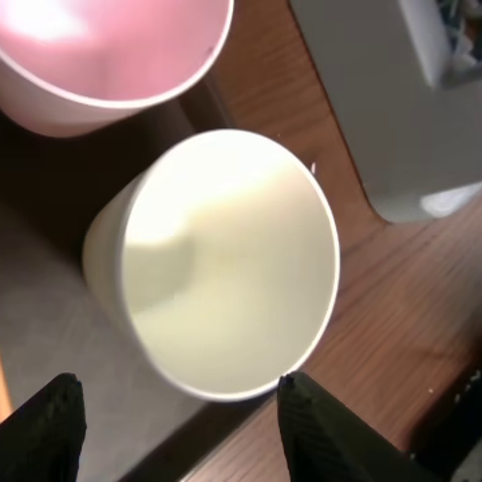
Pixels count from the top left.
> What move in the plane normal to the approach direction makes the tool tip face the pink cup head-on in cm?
4.0 centimeters left; 6.0 centimeters up.
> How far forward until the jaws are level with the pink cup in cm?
13.4 centimeters.
